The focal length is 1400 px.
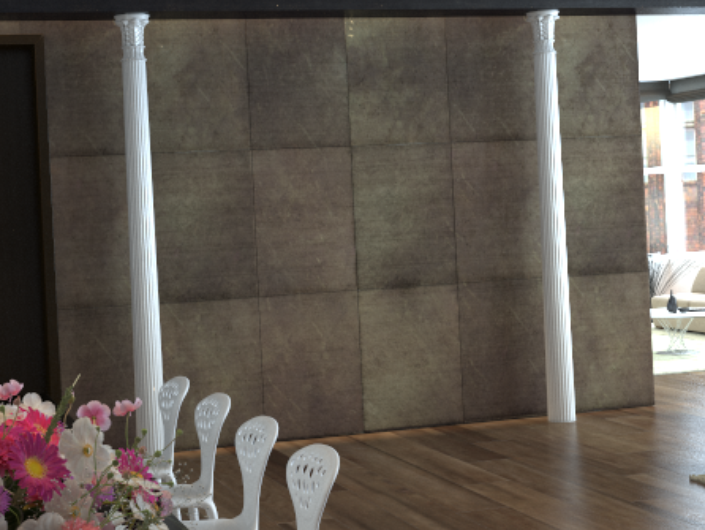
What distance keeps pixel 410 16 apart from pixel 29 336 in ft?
11.2

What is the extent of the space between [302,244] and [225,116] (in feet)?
3.38

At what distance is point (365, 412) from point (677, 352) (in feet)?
16.2

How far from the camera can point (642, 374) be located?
34.7ft

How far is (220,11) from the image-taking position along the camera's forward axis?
902 cm

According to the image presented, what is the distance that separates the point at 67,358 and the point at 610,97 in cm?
439

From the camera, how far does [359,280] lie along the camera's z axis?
9.80 metres

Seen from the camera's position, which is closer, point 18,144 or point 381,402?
point 18,144

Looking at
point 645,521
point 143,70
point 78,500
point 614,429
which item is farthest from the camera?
point 614,429

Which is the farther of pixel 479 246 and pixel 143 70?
pixel 479 246

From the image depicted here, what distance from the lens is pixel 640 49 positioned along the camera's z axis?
46.6ft

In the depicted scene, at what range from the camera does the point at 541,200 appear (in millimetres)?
10003

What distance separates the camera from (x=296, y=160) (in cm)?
963

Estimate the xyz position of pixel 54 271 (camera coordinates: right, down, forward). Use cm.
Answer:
(-195, 4, 910)

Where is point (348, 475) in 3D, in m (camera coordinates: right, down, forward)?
(-0.03, 1.24, 8.40)

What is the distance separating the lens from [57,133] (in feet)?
29.8

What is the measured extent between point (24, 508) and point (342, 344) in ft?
27.3

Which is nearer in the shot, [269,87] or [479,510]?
[479,510]

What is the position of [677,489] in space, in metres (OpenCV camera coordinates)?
(1.73, 1.20, 7.69)

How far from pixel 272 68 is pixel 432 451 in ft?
9.14

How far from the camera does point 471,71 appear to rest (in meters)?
10.0

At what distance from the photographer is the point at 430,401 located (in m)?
10.0

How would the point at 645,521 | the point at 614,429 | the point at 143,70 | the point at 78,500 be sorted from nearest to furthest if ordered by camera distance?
1. the point at 78,500
2. the point at 645,521
3. the point at 143,70
4. the point at 614,429
